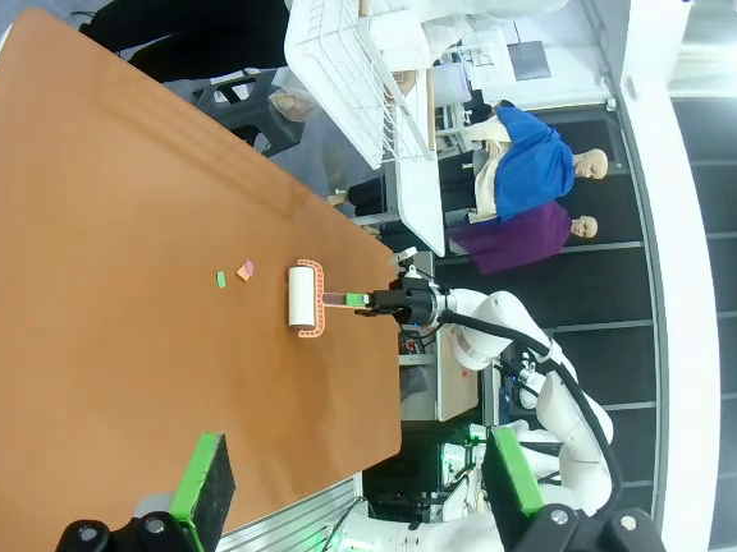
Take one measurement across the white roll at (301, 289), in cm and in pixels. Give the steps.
Actual size ≈ 10.6 cm
Edges: (301, 266), (301, 329)
Apparent size = 329 - 266 = 63 px
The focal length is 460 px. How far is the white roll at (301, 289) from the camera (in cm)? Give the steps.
Depth = focal length * actual size / apparent size = 460 * 10.6 / 63 = 77.4 cm
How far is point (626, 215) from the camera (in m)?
3.518
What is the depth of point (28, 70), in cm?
33.3
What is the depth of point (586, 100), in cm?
365.0
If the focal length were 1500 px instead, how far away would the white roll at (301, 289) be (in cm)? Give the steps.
Depth = focal length * actual size / apparent size = 1500 * 10.6 / 63 = 252.4 cm
